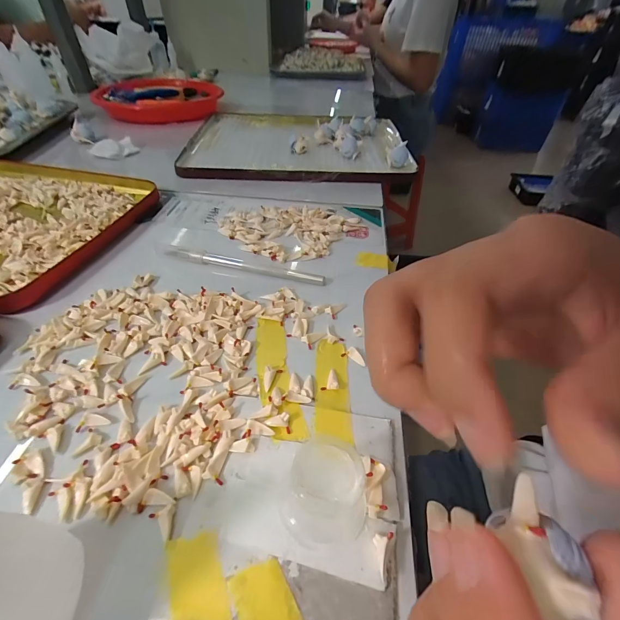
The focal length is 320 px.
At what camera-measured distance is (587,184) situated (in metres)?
1.51

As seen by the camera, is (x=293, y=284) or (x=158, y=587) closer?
(x=158, y=587)

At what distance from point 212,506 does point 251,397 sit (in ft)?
0.19

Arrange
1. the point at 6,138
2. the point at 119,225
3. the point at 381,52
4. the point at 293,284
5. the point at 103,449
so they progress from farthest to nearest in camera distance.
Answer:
1. the point at 381,52
2. the point at 6,138
3. the point at 119,225
4. the point at 293,284
5. the point at 103,449

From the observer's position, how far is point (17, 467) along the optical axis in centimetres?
15.3

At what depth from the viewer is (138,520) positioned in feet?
0.47

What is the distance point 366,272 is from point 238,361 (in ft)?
0.44

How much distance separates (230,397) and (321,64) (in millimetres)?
1033

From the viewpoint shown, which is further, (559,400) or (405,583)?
(405,583)

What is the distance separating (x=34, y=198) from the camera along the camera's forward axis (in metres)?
0.34

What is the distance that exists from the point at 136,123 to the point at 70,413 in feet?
1.77

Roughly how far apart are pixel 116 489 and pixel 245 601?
74mm

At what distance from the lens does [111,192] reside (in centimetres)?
35.0

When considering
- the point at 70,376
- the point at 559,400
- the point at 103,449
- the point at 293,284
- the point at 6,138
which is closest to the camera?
the point at 559,400

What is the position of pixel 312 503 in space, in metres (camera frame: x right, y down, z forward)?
(0.001, 0.086, 0.143)

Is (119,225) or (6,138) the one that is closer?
(119,225)

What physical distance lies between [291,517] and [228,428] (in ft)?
0.17

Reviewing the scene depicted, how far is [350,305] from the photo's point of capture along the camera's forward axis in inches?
9.65

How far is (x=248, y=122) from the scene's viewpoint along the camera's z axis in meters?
0.55

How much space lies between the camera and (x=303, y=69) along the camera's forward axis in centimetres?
87.4

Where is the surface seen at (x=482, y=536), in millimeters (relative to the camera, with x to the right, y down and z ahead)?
(37, 48, 68)

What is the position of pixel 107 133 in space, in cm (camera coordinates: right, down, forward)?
(-31.6, -27.6, 50.2)

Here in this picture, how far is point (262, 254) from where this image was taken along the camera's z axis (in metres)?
0.28
